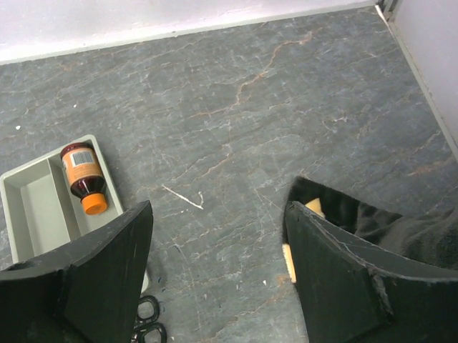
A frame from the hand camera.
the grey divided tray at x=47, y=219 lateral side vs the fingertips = left
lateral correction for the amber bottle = left
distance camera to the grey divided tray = 427 mm
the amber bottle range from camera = 414 mm
